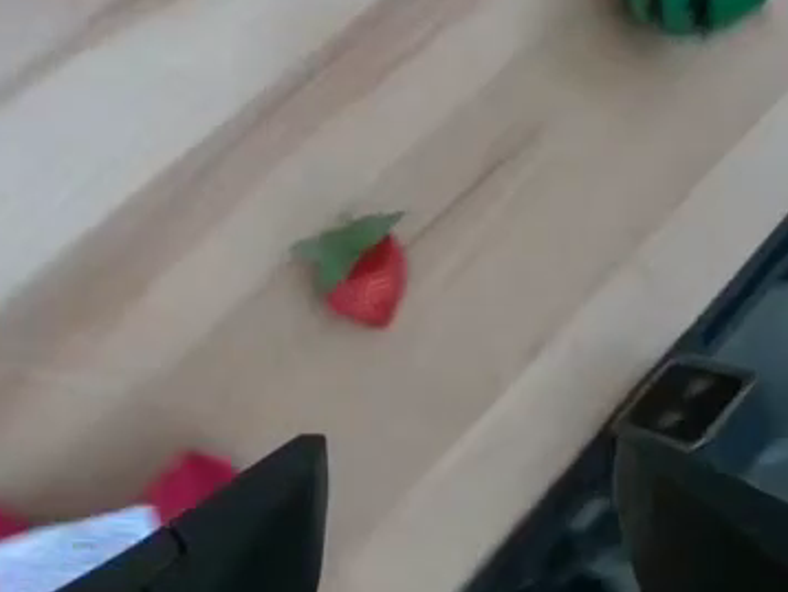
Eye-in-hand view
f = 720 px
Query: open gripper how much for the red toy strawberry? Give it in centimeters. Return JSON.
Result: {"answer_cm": 3.0}
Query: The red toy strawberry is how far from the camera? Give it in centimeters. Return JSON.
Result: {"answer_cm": 22.5}
